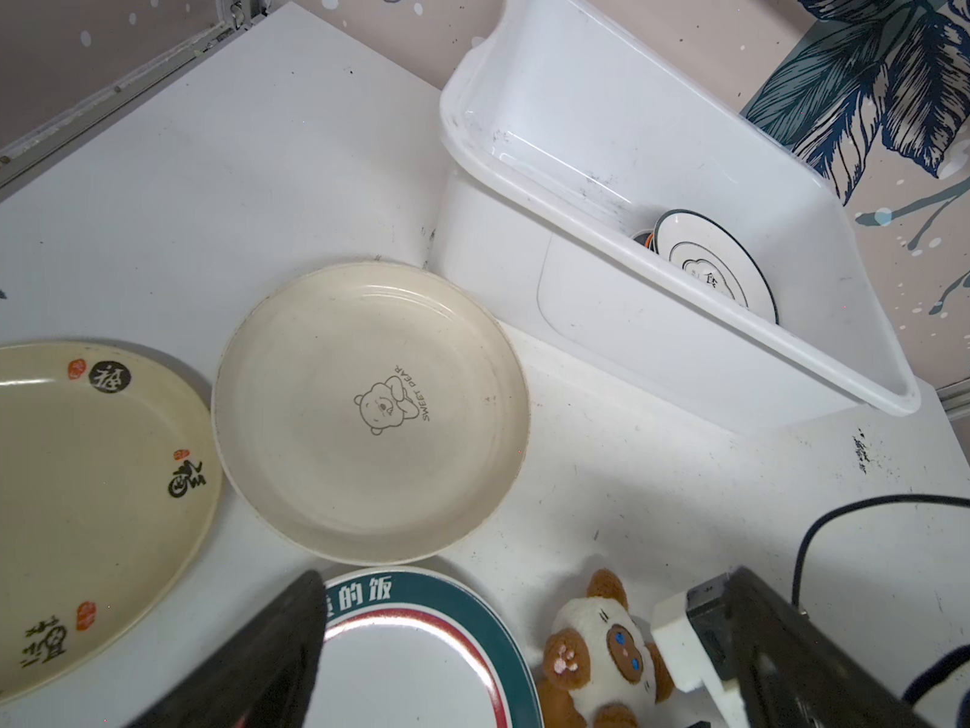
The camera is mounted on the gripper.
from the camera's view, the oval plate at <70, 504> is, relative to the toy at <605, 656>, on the left.
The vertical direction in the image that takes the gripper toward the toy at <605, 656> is down.
